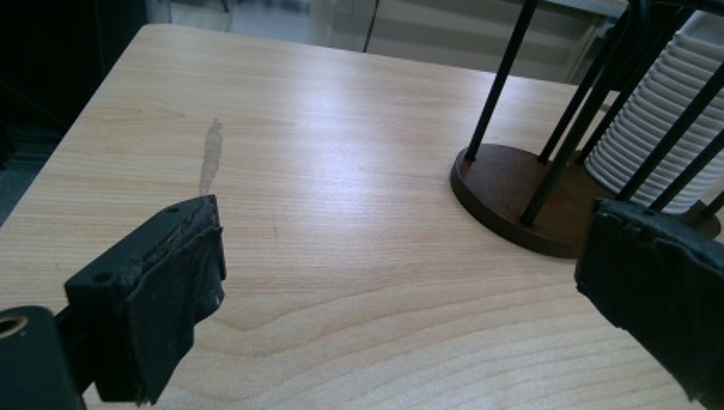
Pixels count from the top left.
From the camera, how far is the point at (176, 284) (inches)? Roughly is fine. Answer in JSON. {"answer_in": 3}
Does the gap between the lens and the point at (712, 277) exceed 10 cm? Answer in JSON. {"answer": false}
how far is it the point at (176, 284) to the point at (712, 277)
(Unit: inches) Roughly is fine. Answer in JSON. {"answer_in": 4}
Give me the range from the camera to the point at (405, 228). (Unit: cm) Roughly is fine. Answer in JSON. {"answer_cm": 20}
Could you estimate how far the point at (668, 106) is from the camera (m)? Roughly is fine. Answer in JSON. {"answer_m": 0.23}
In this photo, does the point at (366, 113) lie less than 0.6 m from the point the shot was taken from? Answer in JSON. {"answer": true}
